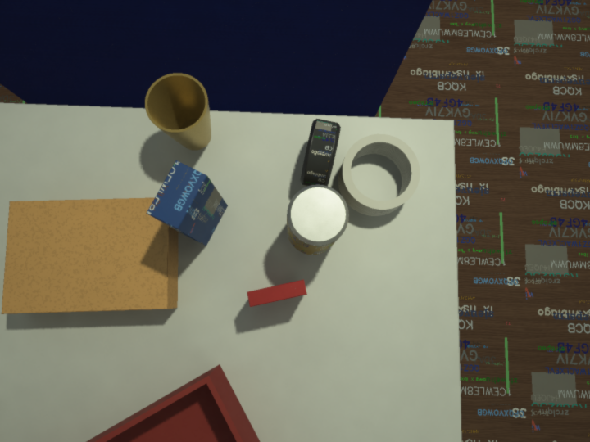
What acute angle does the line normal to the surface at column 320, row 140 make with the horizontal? 86 degrees.
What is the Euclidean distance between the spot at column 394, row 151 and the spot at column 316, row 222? 7 inches.
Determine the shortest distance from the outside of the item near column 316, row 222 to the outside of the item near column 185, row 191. 3 inches.
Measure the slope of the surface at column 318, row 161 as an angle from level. 30 degrees.
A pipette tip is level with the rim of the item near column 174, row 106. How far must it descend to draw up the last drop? 4 inches.
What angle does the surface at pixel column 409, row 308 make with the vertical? 90 degrees.
